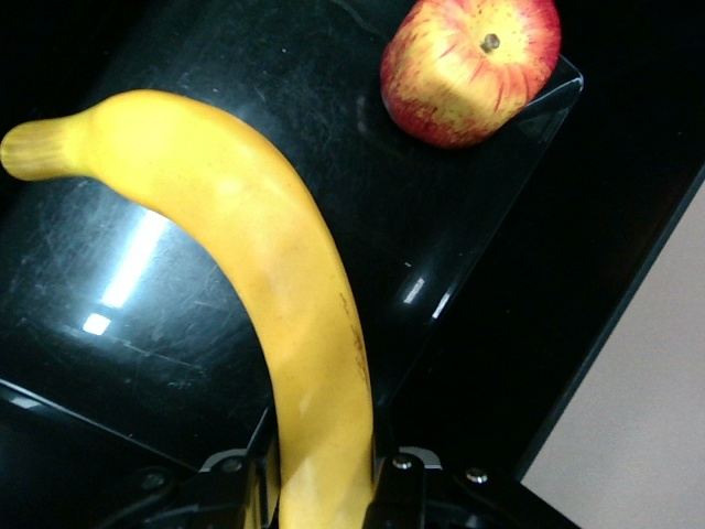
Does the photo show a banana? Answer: yes
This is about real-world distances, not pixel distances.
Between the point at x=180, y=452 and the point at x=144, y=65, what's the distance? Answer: ~19 cm
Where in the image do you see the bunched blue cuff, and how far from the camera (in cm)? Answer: no bunched blue cuff in this image
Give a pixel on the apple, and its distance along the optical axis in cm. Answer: x=473, y=68, 17 cm
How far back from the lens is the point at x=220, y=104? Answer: ~20 cm
